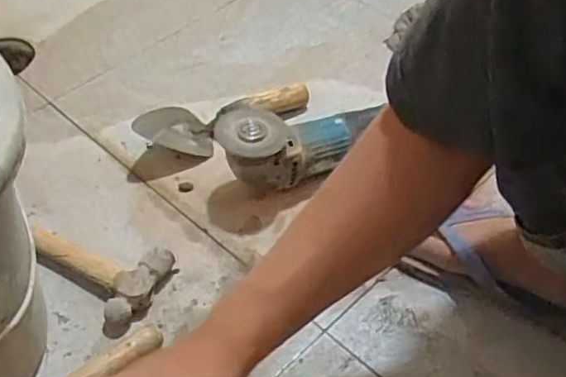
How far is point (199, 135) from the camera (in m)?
0.75
